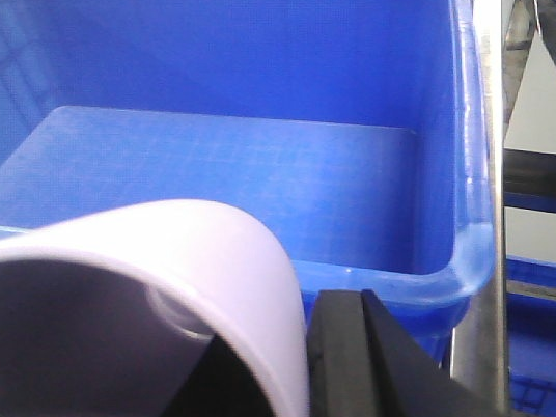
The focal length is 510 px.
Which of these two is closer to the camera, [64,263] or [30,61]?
[64,263]

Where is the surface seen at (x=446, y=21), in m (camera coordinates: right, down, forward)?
(0.114, -0.127, 0.341)

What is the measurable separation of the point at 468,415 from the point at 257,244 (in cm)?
6.3

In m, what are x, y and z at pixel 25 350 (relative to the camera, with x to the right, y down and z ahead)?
(-0.060, 0.034, 0.127)

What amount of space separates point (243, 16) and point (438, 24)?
0.167m

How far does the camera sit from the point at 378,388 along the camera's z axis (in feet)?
0.290

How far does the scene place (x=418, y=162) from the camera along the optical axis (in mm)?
454

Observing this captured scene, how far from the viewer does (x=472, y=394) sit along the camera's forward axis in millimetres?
78

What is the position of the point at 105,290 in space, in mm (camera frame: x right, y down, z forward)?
(-49, 24, 151)

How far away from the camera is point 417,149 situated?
46.7cm

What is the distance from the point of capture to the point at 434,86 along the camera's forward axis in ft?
1.247

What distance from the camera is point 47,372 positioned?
13.2 centimetres

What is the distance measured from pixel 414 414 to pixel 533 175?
2.939 ft

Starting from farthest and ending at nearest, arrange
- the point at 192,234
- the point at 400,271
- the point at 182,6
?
1. the point at 182,6
2. the point at 400,271
3. the point at 192,234

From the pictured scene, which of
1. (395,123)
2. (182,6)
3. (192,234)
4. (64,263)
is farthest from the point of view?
(395,123)

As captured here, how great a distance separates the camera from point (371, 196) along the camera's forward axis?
1.428 feet

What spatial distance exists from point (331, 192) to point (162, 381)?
305 millimetres

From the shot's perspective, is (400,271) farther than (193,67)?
No

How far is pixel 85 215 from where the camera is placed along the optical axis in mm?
451

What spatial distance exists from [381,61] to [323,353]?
1.279 feet

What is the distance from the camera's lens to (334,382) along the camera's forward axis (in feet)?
0.300

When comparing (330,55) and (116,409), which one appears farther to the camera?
(330,55)

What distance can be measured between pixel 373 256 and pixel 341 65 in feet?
0.589
